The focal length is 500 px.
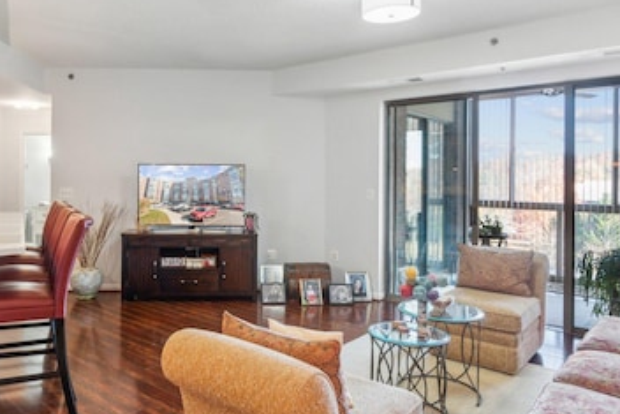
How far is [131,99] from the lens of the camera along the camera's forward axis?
18.6 feet

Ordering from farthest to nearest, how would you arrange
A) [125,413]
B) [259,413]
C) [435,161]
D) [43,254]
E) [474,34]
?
[435,161]
[474,34]
[43,254]
[125,413]
[259,413]

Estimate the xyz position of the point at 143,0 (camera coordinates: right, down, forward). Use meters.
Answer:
(-1.24, -1.53, 3.47)

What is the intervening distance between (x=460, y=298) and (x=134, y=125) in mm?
4027

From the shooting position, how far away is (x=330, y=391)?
153 cm

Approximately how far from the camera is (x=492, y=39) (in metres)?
4.45

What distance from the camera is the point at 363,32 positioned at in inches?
177

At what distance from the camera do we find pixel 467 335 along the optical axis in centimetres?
384

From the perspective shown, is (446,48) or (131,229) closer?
(446,48)

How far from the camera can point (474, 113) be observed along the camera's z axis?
519 centimetres

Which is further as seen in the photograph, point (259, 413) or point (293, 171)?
point (293, 171)

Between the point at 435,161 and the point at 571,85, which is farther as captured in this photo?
the point at 435,161

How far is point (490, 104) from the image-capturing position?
16.7 feet

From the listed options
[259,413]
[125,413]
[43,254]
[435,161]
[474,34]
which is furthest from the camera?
[435,161]

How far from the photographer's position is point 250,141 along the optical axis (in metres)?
6.01

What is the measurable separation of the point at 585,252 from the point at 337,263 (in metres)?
2.53

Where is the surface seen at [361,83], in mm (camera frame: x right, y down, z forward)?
(524, -1317, 5300)

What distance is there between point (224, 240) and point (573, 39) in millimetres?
3709

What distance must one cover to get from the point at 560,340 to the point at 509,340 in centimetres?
117

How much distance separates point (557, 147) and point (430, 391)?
2645 millimetres

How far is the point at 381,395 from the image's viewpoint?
2180 mm

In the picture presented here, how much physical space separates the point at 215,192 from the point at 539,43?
3.50 meters

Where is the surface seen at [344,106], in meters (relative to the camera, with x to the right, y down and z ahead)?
(0.38, -1.21, 5.94)
